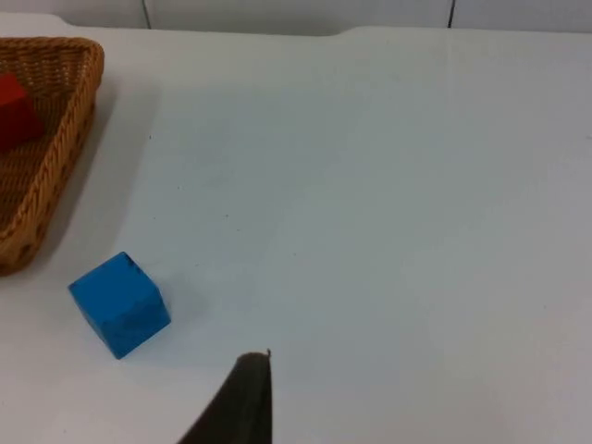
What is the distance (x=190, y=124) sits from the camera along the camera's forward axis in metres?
0.612

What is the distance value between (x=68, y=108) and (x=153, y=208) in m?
0.120

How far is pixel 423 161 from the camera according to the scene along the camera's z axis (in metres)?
0.563

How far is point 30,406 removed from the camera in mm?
413

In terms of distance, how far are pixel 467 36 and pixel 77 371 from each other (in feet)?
1.912

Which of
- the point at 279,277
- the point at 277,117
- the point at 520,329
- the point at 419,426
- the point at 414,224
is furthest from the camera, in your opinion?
the point at 277,117

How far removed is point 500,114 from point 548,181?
105 mm

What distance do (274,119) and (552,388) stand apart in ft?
1.233

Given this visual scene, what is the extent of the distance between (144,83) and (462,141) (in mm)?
366

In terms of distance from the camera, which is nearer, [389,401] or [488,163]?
[389,401]

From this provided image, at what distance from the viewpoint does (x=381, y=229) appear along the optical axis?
1.664ft

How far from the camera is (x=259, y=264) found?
488 mm

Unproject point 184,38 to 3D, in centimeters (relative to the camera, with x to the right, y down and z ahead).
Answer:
(-14.0, -25.4, 72.1)

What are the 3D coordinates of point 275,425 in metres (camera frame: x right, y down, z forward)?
(-0.014, 0.132, 0.396)

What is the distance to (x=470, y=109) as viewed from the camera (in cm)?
61.1

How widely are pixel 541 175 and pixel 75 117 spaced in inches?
17.44

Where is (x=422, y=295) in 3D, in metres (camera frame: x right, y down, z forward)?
(0.104, 0.047, 0.461)

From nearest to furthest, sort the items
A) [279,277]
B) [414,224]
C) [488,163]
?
[279,277] < [414,224] < [488,163]

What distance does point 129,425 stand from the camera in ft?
1.315

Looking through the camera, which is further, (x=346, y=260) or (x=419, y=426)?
(x=346, y=260)

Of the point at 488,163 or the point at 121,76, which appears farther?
the point at 121,76

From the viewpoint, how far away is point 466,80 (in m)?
0.645

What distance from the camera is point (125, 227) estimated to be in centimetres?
52.1
